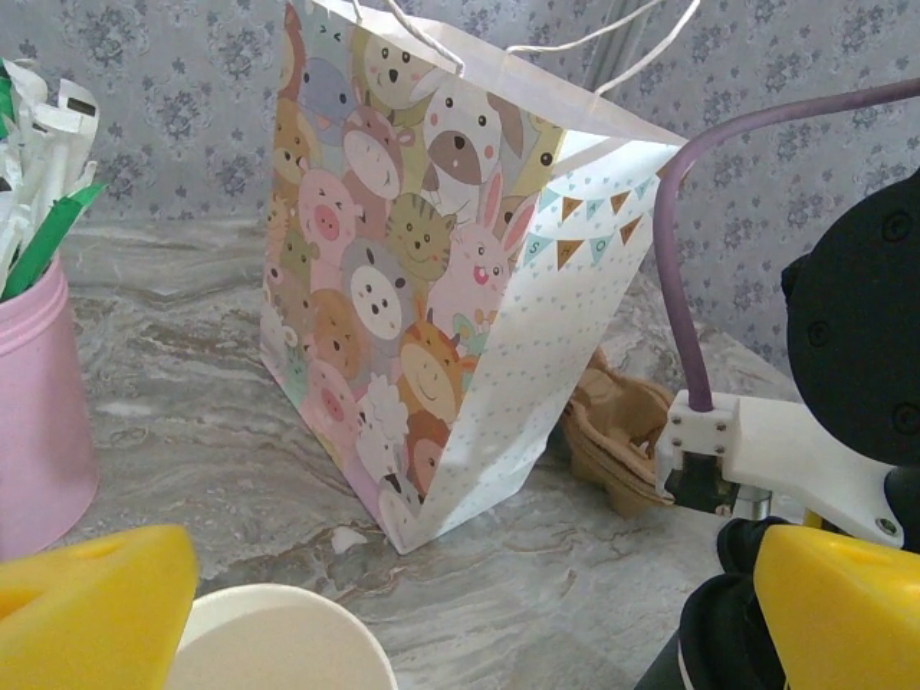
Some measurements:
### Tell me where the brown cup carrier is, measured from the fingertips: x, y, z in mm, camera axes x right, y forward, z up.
[122, 380, -25]

